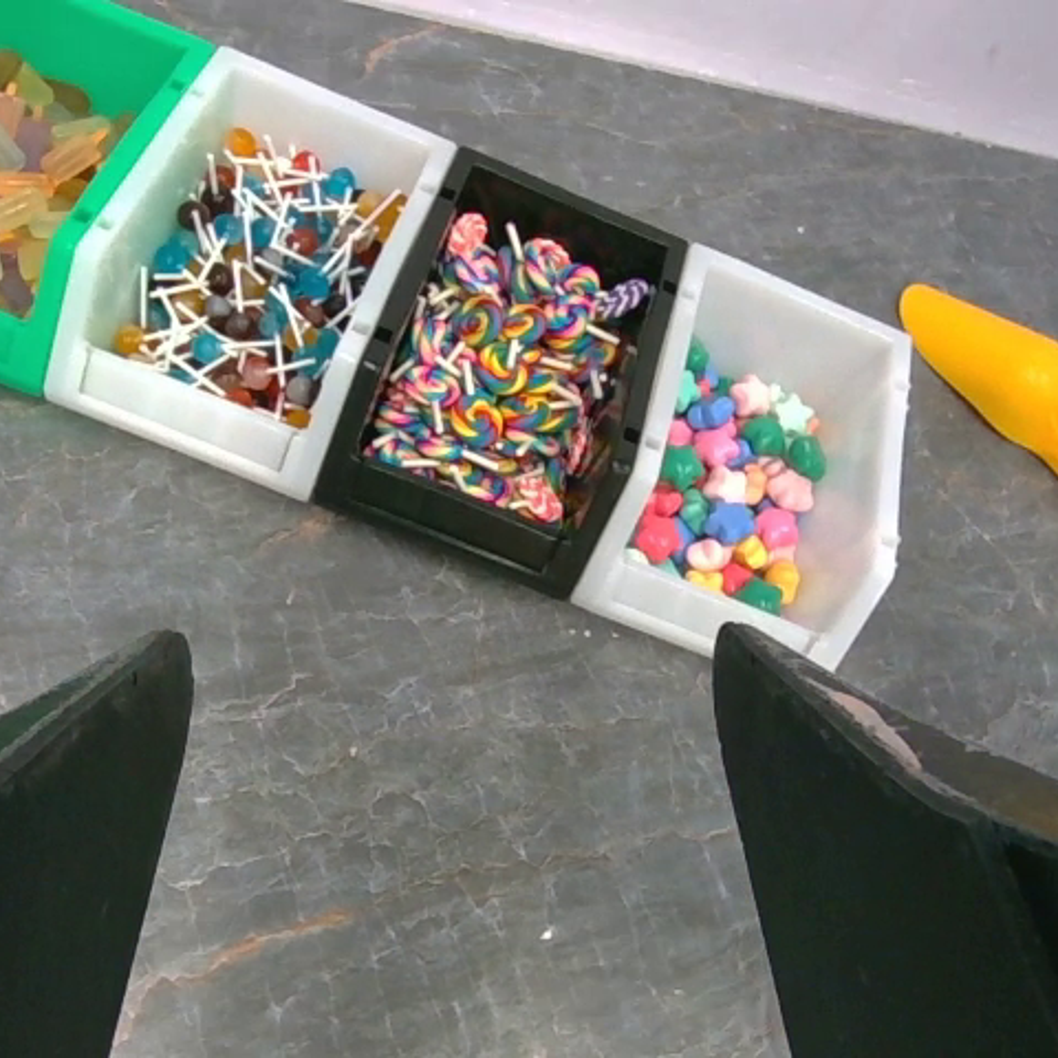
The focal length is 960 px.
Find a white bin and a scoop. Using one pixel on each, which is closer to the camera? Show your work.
White bin: pixel (779, 331), depth ≈ 47.6 cm
Scoop: pixel (1006, 364), depth ≈ 54.5 cm
Depths: 47.6 < 54.5
Closer: white bin
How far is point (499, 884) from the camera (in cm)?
38.3
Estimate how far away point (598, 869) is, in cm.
39.6
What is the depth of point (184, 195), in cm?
43.7
